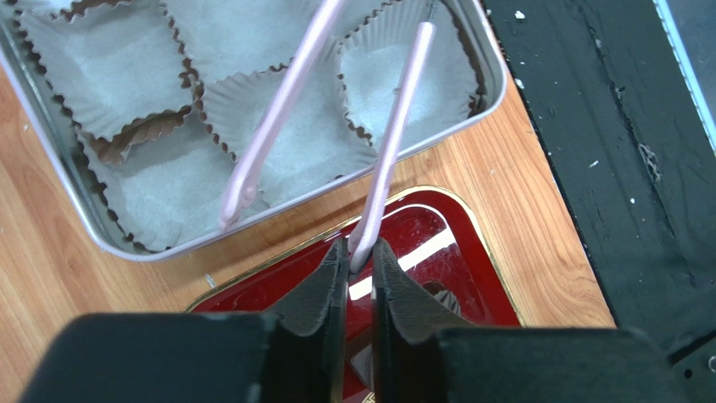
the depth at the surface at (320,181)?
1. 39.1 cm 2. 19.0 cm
2.
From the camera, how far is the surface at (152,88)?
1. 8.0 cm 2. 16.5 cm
2.
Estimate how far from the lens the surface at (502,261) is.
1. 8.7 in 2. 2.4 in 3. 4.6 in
1.
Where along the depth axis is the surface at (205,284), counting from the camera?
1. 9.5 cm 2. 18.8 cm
2.
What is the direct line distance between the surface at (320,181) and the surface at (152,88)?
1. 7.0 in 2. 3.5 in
2.
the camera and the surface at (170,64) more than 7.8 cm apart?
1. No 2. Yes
2.
